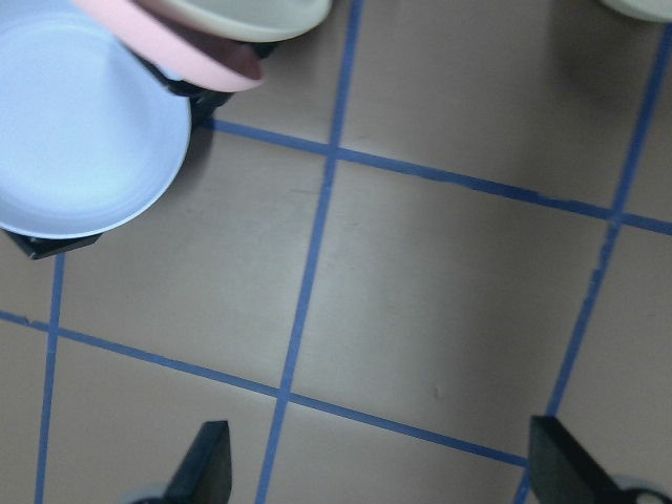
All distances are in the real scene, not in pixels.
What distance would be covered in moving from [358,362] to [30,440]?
37.0 centimetres

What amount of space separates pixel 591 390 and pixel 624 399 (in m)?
0.030

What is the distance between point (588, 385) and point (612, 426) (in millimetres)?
46

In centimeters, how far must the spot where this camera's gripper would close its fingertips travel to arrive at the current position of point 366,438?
33.7

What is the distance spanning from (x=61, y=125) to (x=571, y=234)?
0.446m

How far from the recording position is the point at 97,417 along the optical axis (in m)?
0.507

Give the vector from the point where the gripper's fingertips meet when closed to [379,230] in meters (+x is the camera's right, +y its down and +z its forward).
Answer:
(0.024, -0.078, 0.271)

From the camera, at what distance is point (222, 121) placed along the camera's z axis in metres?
0.429

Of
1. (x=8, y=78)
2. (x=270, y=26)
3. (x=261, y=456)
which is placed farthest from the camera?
(x=261, y=456)

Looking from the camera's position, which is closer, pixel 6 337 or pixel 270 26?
pixel 270 26

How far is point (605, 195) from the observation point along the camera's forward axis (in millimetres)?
402

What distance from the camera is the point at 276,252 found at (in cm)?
44.7

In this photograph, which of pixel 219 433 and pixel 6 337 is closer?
pixel 219 433

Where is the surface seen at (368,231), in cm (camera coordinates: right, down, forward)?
(2.6, -2.0, 43.3)

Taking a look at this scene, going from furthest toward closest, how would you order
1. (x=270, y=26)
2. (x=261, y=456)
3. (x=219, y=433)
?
(x=261, y=456)
(x=270, y=26)
(x=219, y=433)

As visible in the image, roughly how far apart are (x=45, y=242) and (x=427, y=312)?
33.0 centimetres

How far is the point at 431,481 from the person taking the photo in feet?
1.557

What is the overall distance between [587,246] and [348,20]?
275 mm

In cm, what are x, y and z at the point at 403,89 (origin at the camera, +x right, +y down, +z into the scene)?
(5.4, -13.7, 40.5)

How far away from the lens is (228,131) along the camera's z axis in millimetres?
430

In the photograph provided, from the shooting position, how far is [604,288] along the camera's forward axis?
41.8 centimetres

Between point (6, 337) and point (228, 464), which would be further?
point (6, 337)

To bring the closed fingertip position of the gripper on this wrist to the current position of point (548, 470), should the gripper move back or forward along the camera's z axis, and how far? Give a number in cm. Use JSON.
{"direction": "back", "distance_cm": 2.9}

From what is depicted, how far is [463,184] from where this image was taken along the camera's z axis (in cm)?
41.5

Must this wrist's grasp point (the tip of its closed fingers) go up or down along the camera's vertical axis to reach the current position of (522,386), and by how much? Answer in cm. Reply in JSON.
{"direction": "down", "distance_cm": 6.4}

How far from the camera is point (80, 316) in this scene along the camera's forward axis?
48.6cm

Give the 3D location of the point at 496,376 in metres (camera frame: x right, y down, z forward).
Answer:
(0.144, 0.112, 0.446)
